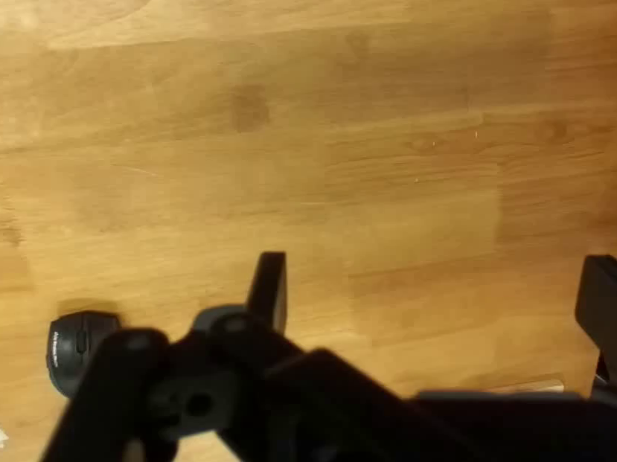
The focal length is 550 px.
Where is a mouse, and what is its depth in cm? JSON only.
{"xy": [81, 329], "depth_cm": 47.9}
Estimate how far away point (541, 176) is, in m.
0.516
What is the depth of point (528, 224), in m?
0.537
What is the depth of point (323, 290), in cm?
52.7
